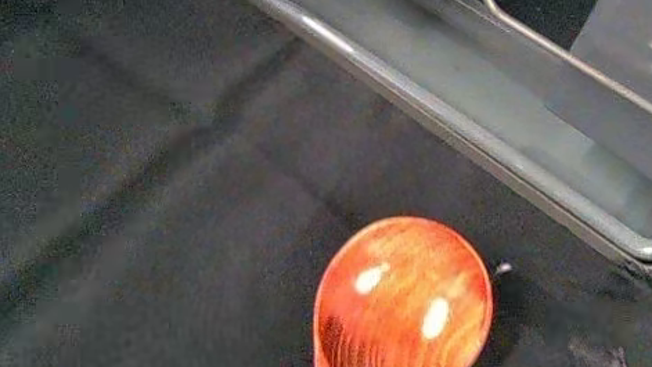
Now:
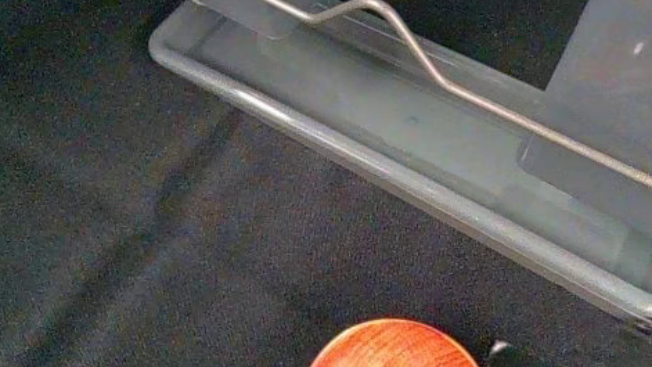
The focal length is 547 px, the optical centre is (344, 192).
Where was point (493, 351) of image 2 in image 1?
[499, 270]
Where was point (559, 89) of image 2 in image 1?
[593, 29]
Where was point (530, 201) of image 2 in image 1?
[550, 150]
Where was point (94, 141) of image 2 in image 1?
[169, 46]
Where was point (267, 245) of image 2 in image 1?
[312, 155]
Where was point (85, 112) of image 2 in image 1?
[164, 21]
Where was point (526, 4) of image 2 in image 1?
out of view
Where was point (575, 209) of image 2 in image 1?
[588, 162]
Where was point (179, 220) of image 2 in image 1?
[236, 123]
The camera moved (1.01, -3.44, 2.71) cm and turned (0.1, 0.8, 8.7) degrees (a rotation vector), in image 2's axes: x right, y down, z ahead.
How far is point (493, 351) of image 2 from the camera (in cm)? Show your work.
Same point in image 1: (499, 270)
Lens distortion: small
With the camera's turn undone = (499, 270) rotated by (-0.1, -0.8, -8.7) degrees = (501, 247)
Parallax in y = 247 - 351 = -104 px
Pixels from centre = 247 - 192 = 55 px
Depth = (focal length * move down - pixels from centre * move ahead) / parallax = (547 * (-3.44) - 55 * 2.71) / (-104) = (-1881.68 - 149.05) / (-104) = -2030.73 / (-104) = 19.5 cm
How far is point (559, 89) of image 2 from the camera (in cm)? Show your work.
Same point in image 1: (593, 29)
Lens distortion: small
With the camera's turn undone = (593, 29) rotated by (-0.1, -0.8, -8.7) degrees = (557, -4)
Parallax in y = -4 - 89 = -93 px
Pixels from centre = -4 - 192 = -196 px
Depth = (focal length * move down - pixels from centre * move ahead) / parallax = (547 * (-3.44) - (-196) * 2.71) / (-93) = (-1881.68 - (-531.16)) / (-93) = -1350.52 / (-93) = 14.5 cm
